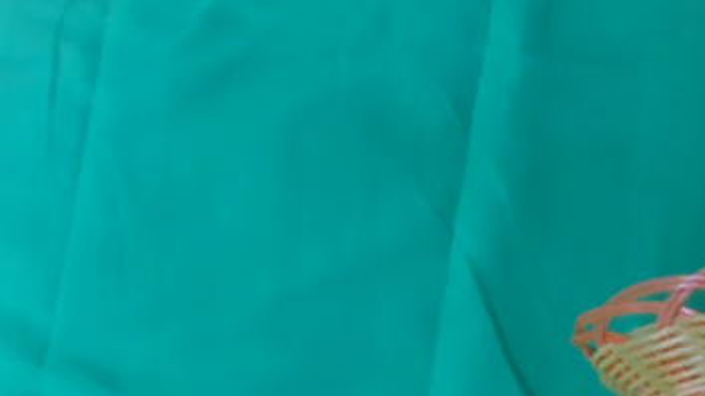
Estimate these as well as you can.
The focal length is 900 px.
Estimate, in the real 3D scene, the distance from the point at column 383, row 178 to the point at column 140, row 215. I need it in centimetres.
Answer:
About 11.5 centimetres.
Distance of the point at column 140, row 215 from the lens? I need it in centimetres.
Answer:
42.2 centimetres or so.
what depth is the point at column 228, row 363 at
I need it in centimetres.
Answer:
The point at column 228, row 363 sits about 41.8 centimetres away.
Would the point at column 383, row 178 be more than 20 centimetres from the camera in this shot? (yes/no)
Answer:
yes
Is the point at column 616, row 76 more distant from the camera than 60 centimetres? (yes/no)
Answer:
no
